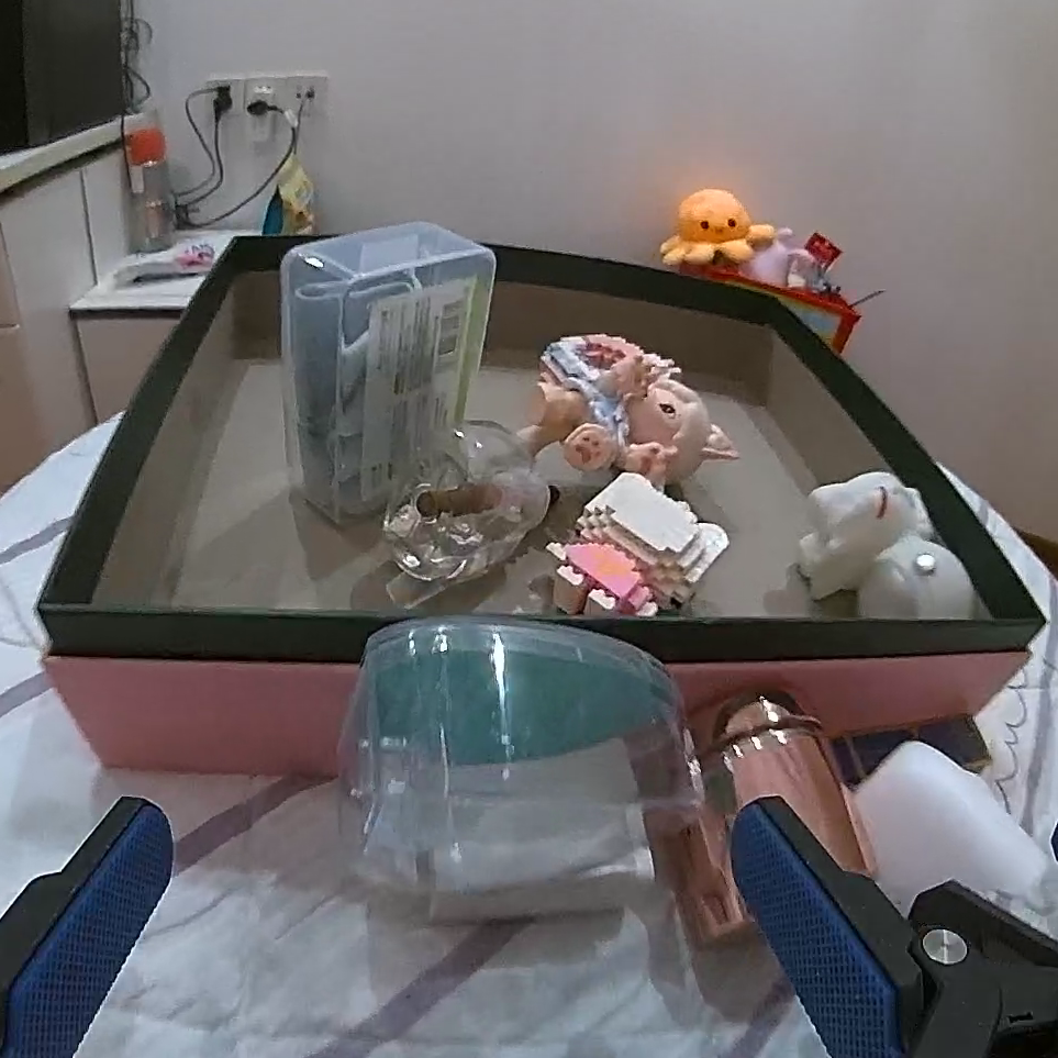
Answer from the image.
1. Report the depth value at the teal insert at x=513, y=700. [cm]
about 10.3 cm
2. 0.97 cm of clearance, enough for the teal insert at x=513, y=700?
no
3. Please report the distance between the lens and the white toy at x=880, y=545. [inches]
about 7.4 in
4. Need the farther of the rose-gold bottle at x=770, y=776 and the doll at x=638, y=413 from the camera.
the doll
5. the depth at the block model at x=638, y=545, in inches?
about 7.6 in
